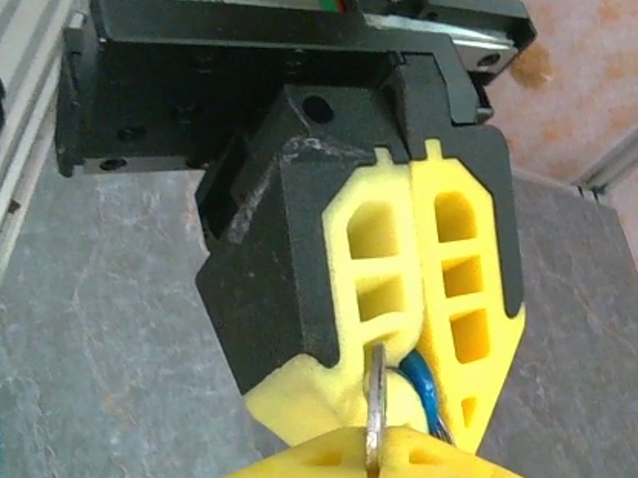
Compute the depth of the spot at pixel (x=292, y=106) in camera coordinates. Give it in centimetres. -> 10.4 cm.
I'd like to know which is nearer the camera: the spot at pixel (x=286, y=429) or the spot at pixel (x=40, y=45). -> The spot at pixel (x=286, y=429).
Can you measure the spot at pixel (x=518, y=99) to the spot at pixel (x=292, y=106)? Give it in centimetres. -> 73.0 cm.
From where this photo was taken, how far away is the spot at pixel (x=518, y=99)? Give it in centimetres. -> 76.5 cm.
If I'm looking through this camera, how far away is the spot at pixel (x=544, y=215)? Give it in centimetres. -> 74.4 cm.
